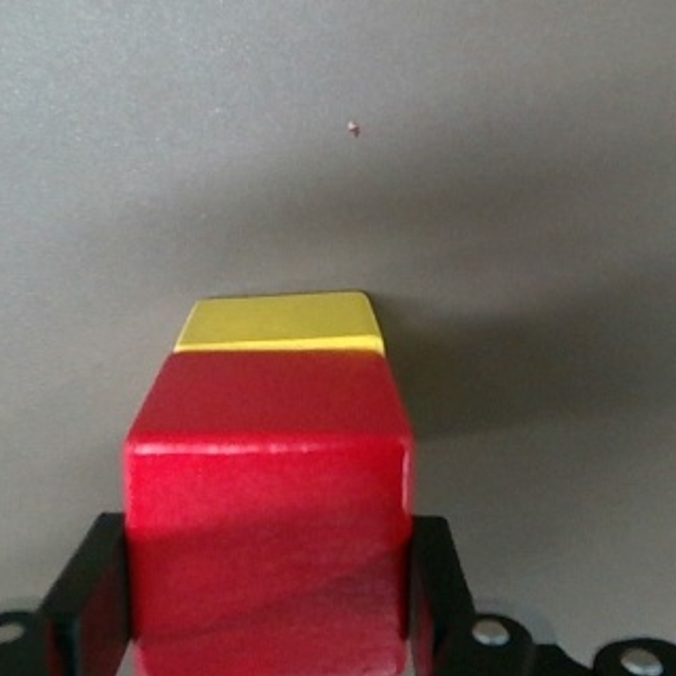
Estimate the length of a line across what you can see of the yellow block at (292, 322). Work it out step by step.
Physical size ≈ 5.0 cm
Endpoints: (187, 321), (378, 323)
Apparent size = √((378 − 187)² + (323 − 321)²) = 191 px
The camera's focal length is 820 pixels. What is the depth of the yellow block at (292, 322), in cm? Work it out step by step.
Distance = focal length × physical size / apparent size = 820 × 5.0 / 191 = 21.5 cm
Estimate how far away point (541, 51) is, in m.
0.229
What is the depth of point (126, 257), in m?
0.234
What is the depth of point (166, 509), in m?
0.145
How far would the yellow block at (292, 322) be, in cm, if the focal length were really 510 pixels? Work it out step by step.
Distance = focal length × physical size / apparent size = 510 × 5.0 / 191 = 13.4 cm
